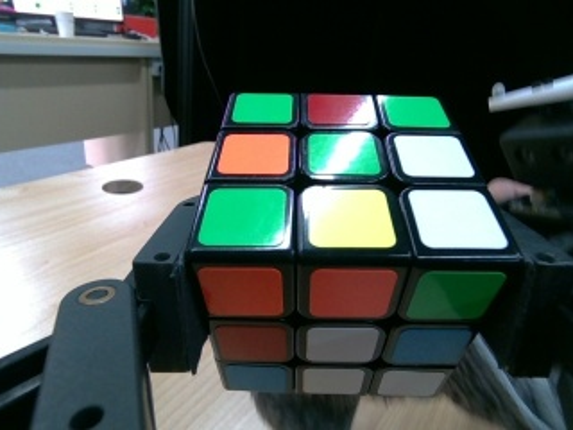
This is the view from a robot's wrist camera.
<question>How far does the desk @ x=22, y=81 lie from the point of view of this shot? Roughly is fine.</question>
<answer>The desk sits about 141 cm away.</answer>
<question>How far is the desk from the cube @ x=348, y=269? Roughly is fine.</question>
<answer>Close to 174 cm.</answer>
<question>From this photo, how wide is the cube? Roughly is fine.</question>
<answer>Around 6 cm across.</answer>
